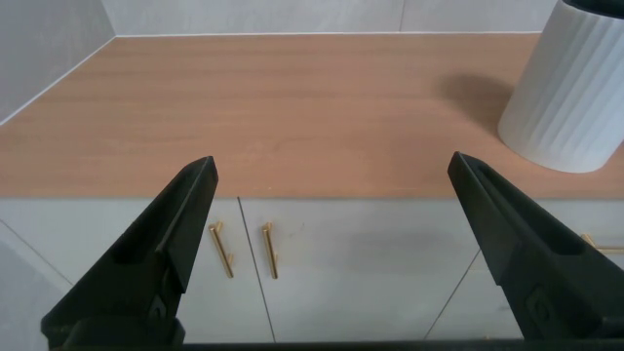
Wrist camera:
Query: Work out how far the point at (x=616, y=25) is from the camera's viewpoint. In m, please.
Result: Approx. 0.323 m.
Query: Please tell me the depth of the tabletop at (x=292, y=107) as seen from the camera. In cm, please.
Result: Approx. 56.2 cm.
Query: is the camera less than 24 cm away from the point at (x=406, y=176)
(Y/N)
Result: N.
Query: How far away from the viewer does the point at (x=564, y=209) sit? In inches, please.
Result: Approx. 18.1 in.
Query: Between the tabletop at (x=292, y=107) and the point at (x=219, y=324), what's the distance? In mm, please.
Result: Approx. 572 mm.
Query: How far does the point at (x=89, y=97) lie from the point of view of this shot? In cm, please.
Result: Approx. 59.7 cm.
